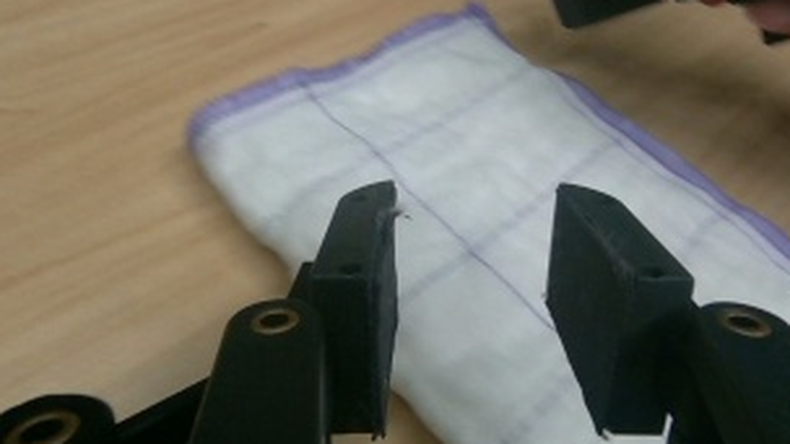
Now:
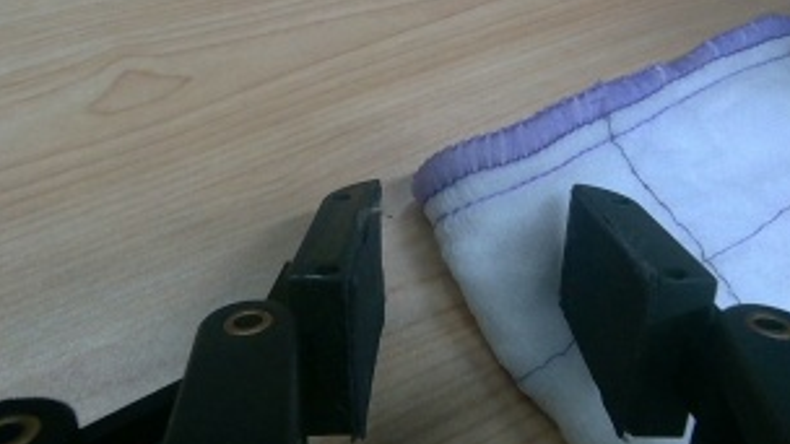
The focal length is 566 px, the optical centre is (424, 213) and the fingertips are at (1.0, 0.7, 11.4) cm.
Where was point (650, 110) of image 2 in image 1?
[341, 82]
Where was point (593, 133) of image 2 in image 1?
[296, 95]
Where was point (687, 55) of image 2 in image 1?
[368, 48]
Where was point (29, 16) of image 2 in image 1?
out of view
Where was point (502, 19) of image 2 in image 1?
[258, 44]
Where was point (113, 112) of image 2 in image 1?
out of view
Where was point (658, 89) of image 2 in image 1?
[347, 71]
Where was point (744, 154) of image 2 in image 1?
[403, 101]
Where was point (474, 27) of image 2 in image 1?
[237, 51]
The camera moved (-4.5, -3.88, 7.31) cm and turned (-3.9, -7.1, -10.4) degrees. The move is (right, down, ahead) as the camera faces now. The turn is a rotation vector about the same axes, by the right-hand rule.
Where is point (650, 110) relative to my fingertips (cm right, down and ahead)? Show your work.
Same point in image 1: (341, 82)
Lens distortion: small
Corrected for the turn = (341, 82) rotated by (3.9, 7.1, 10.4) degrees = (439, 35)
Shift in x = 439 - 650 = -211 px
Pixels from centre = 439 - 424 = 15 px
Depth = (focal length · move right - pixels from centre · move ahead) / shift = (566 · (-4.5) - 15 · 7.31) / (-211) = (-2547 - 109.65) / (-211) = -2656.65 / (-211) = 12.6 cm
Right of the camera = (x - centre x) · depth / focal length = (650 - 424) · 12.6 / 566 = 5.0 cm
Down from the camera = (y - centre y) · depth / focal length = (110 - 213) · 12.6 / 566 = -2.3 cm
From the fingertips = (right, down, depth) - fingertips = (5.0, -2.3, 12.6) - (1.0, 0.7, 11.4) = (4.0, -3.0, 1.2) cm
Is that point where the fingertips would close? no
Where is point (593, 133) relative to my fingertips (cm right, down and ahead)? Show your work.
Same point in image 1: (296, 95)
Lens distortion: small
Corrected for the turn = (296, 95) rotated by (3.9, 7.1, 10.4) degrees = (393, 42)
Shift in x = 393 - 593 = -200 px
Pixels from centre = 393 - 424 = -31 px
Depth = (focal length · move right - pixels from centre · move ahead) / shift = (566 · (-4.5) - (-31) · 7.31) / (-200) = (-2547 - (-226.61)) / (-200) = -2320.39 / (-200) = 11.6 cm
Right of the camera = (x - centre x) · depth / focal length = (593 - 424) · 11.6 / 566 = 3.5 cm
Down from the camera = (y - centre y) · depth / focal length = (133 - 213) · 11.6 / 566 = -1.6 cm
From the fingertips = (right, down, depth) - fingertips = (3.5, -1.6, 11.6) - (1.0, 0.7, 11.4) = (2.5, -2.3, 0.2) cm
Is that point where the fingertips would close? no
